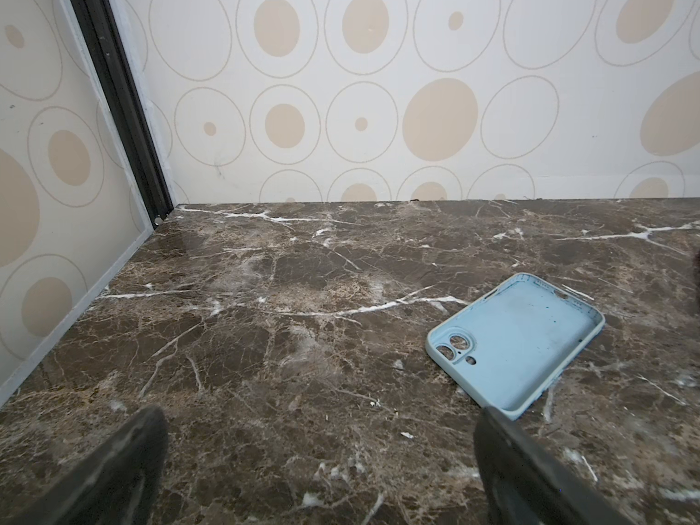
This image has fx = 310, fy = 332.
Operator: left/right distance from the fingertips to the light blue case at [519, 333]
Robot: right by 16.7 cm
Operator: How far to go forward till I'm level with the light blue case?
Robot: 13.6 cm
